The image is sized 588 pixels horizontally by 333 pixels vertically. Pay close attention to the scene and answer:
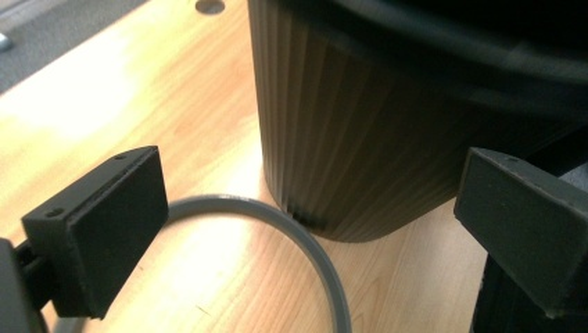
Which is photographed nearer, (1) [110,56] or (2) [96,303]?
(2) [96,303]

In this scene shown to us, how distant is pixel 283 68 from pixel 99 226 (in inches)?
4.32

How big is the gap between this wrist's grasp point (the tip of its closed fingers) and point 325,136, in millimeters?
59

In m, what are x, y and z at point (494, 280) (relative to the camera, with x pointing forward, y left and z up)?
(0.321, -0.216, -0.123)

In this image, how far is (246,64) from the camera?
0.44 m

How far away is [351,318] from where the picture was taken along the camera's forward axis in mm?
292

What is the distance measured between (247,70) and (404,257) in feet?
1.06

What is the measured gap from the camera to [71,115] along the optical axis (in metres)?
0.37

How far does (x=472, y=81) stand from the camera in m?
0.10

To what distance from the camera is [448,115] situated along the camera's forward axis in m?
0.12

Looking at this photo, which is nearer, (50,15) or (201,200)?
(201,200)

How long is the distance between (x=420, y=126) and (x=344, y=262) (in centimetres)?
22.4

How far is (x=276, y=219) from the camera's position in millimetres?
323

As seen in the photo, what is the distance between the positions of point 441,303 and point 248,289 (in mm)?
197

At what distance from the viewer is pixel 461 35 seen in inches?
3.65

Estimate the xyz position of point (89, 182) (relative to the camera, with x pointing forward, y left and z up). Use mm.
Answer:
(67, 46, -4)

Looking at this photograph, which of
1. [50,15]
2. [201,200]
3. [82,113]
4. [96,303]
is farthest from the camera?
[50,15]

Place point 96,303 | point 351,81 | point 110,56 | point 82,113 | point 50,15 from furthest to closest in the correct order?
point 50,15
point 110,56
point 82,113
point 351,81
point 96,303

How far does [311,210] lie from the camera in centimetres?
26.8

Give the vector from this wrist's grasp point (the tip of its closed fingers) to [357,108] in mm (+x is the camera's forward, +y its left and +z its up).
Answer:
(27, -24, 21)

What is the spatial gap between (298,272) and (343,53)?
0.25 m

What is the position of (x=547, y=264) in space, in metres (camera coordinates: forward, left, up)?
(0.064, -0.054, -0.021)

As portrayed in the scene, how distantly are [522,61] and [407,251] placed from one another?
0.27m

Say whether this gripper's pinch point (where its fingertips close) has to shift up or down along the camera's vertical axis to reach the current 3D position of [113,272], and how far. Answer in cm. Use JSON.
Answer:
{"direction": "down", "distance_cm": 2.9}

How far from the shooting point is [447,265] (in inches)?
12.81

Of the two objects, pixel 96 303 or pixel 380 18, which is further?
pixel 380 18

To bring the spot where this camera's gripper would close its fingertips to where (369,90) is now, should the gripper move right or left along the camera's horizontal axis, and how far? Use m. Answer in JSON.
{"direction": "right", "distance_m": 0.026}
